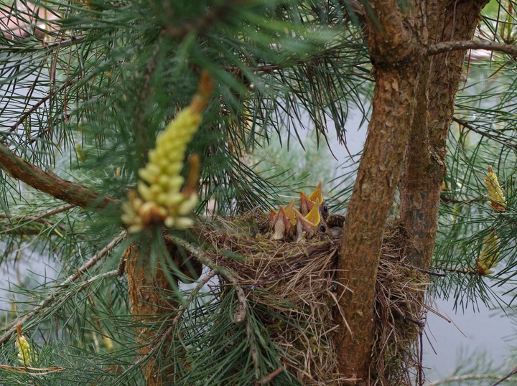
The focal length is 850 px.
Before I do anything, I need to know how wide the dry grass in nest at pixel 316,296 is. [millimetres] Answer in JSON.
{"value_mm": 159}
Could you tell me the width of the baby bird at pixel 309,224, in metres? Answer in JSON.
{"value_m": 0.035}
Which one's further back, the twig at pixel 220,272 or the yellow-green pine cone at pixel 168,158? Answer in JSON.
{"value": "twig"}
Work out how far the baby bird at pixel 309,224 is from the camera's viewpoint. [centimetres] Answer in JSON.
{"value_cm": 66.6}
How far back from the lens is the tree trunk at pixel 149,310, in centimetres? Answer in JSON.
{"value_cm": 62.6}
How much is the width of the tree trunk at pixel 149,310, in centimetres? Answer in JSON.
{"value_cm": 3.3}
